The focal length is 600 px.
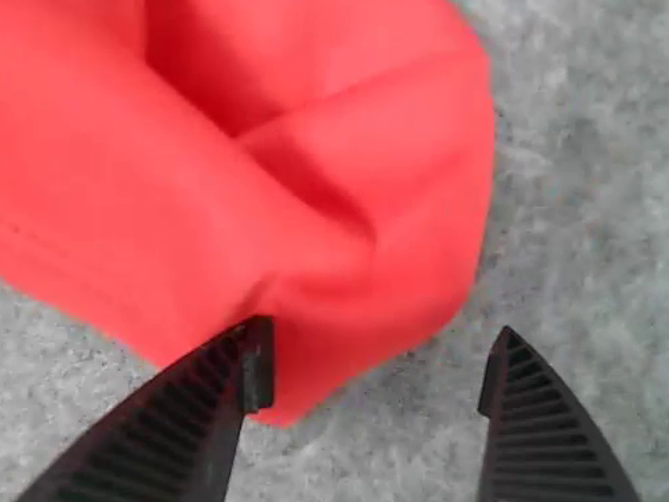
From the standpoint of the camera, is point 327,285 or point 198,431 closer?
point 198,431

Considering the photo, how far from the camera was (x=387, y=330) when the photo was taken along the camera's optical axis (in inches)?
5.51

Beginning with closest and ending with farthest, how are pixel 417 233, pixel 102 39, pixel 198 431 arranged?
pixel 198 431
pixel 102 39
pixel 417 233

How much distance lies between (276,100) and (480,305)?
0.231 feet

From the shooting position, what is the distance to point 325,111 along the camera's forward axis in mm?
130

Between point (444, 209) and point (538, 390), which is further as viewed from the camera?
point (444, 209)

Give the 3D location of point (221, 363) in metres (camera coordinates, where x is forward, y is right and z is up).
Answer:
(0.114, -0.022, -0.022)

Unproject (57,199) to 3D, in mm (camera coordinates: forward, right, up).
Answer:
(126, -59, 11)

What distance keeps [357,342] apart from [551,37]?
0.277 ft

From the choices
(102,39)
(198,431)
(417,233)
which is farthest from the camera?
(417,233)

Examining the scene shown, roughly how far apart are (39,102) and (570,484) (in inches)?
4.49

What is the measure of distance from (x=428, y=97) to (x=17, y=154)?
0.087 metres

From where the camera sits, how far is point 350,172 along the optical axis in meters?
0.132

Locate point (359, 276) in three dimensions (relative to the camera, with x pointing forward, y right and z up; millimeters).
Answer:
(135, 6, -6)

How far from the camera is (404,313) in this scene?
140 mm

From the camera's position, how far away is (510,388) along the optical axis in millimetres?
107

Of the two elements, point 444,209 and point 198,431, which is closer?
point 198,431

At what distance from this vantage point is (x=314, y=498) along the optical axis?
0.151 metres

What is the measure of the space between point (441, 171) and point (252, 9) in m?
0.055

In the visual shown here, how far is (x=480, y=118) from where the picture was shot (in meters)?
0.135

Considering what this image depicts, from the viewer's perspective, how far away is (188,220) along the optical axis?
12.3cm

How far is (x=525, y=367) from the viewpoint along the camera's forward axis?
0.112 m

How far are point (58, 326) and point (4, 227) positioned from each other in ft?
0.082
